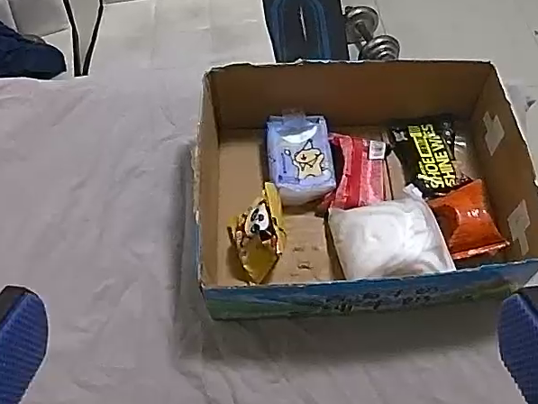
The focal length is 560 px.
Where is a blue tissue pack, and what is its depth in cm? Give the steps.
Location: (300, 154)
Opposite edges: (267, 162), (332, 156)
Size in pixels = sqrt((332 - 267)^2 + (162 - 156)^2) = 65 px
Actual size ≈ 7.4 cm
Distance from the camera = focal length * actual size / size in pixels = 560 * 7.4 / 65 = 63.8 cm
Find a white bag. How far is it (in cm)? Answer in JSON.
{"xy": [388, 243], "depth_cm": 53.4}
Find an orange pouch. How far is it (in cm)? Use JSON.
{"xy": [469, 224], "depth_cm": 55.6}
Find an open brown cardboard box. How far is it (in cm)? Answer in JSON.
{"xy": [370, 179], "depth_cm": 61.8}
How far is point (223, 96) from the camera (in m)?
0.643
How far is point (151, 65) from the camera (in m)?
1.193
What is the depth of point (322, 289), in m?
0.473
